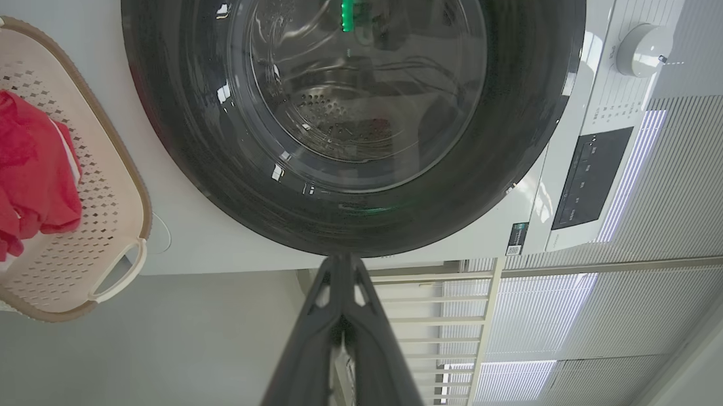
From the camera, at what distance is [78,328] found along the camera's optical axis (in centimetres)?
45.2

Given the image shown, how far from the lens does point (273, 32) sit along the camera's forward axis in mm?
398

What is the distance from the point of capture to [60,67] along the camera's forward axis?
347 millimetres

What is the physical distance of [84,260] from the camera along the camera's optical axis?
1.298 feet

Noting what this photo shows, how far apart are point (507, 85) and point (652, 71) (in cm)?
16.7

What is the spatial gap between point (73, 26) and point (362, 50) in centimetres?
33.9

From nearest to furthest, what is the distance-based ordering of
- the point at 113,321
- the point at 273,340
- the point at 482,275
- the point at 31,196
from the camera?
1. the point at 31,196
2. the point at 113,321
3. the point at 273,340
4. the point at 482,275

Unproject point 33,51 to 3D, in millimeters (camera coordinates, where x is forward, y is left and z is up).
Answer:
(320, 359, 167)

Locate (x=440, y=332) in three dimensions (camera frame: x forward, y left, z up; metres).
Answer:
(1.957, -0.483, -0.796)

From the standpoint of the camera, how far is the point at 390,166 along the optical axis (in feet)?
1.485

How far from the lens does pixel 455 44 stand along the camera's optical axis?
0.377 metres

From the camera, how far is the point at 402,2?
37.5 cm

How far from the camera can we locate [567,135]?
0.409 m

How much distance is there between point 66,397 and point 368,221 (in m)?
0.501

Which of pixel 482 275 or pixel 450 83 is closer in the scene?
pixel 450 83

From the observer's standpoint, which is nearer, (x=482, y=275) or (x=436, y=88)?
(x=436, y=88)

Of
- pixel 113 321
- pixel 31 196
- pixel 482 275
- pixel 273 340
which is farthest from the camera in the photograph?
pixel 482 275

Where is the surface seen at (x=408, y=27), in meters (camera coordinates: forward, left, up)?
(0.387, -0.057, 0.211)

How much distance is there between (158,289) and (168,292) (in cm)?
3.4

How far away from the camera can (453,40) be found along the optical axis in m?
0.376

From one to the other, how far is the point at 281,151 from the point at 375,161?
0.133m

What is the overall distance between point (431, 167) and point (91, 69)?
1.446 ft

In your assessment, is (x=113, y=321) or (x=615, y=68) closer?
(x=615, y=68)
